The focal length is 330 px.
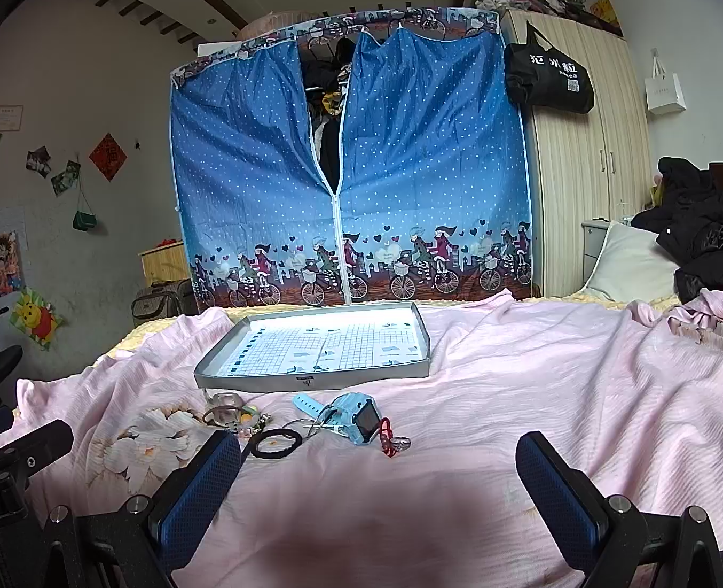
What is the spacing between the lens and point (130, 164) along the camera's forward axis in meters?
2.167

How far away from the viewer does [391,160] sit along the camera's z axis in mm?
1203

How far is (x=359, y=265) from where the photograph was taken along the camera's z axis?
128.3 centimetres

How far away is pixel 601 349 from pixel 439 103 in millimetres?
1105

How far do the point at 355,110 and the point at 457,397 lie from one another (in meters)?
1.171

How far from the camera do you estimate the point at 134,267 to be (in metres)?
2.259

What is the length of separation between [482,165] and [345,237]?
0.599 metres

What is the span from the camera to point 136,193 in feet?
7.446

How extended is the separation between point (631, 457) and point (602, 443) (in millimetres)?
39

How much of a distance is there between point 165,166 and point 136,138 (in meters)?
0.429

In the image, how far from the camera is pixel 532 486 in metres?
0.080

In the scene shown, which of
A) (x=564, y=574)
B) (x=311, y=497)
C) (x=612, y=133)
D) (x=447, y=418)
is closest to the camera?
(x=564, y=574)

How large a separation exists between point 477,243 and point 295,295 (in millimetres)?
766

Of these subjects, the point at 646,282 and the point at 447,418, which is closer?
the point at 447,418

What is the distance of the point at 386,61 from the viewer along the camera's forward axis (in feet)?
3.553

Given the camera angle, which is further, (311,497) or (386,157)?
(386,157)

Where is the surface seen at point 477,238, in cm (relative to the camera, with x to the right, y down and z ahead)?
(44.0, -22.4, 120.5)

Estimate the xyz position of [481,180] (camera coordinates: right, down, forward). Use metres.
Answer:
(0.447, -0.446, 1.148)

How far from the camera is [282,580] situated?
149mm

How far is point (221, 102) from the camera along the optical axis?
1.206 meters

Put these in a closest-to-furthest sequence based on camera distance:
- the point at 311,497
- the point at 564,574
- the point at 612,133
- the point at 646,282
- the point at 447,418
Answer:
the point at 564,574, the point at 311,497, the point at 447,418, the point at 646,282, the point at 612,133

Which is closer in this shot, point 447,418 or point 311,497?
point 311,497

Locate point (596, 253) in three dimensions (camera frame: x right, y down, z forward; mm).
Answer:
(952, -202, 1096)
